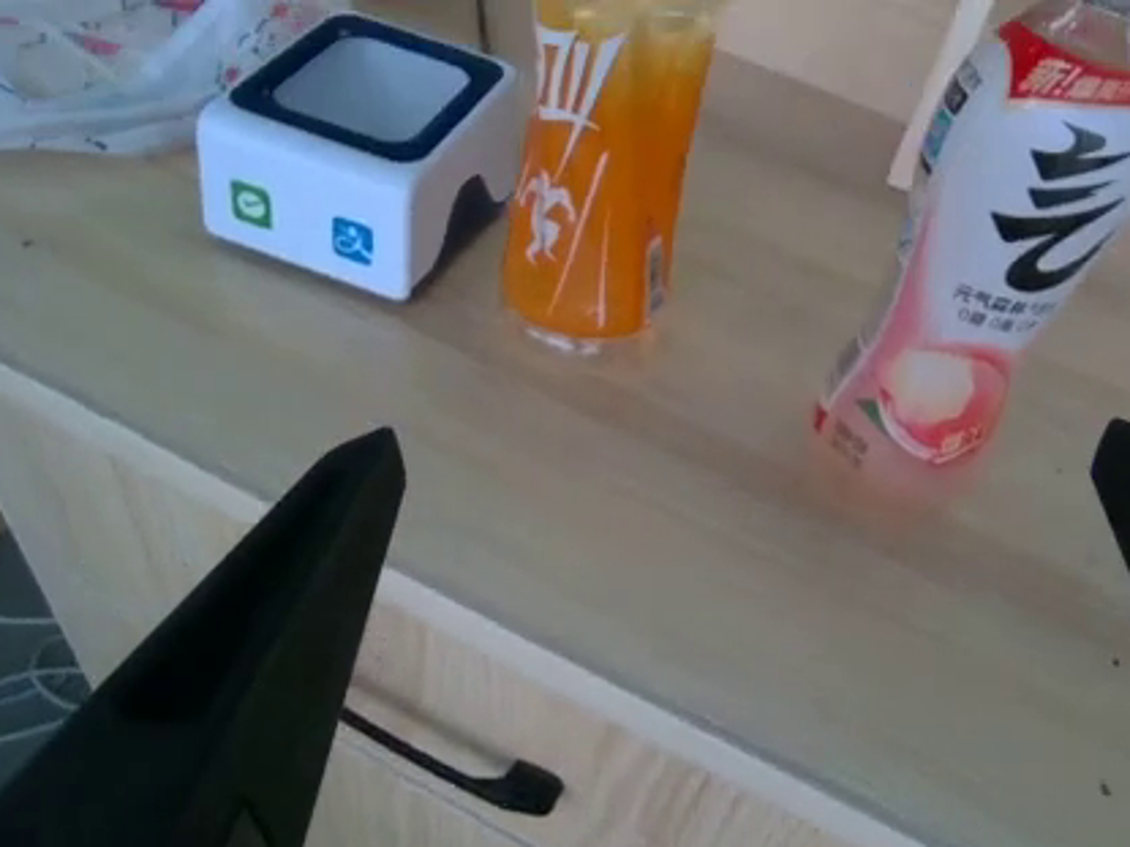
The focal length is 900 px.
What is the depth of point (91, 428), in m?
0.32
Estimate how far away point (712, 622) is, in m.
0.30
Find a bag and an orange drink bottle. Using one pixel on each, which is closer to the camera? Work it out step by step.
Bag: at (85, 77), depth ≈ 44.3 cm
Orange drink bottle: at (624, 50), depth ≈ 27.9 cm
Depths: 27.9 < 44.3
Closer to the camera: orange drink bottle
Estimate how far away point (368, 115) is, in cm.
36.2
